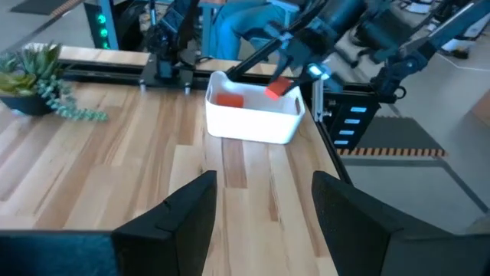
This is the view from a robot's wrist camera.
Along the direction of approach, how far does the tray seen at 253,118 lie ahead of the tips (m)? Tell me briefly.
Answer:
About 0.366 m, forward only.
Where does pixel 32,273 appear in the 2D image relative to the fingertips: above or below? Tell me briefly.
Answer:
Pixel 32,273 appears below the fingertips in the 2D image.
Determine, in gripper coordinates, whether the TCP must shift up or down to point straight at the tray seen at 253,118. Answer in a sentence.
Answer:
It's down.
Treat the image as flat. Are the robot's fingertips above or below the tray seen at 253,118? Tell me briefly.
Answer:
In the image, the robot's fingertips are below the tray seen at 253,118.
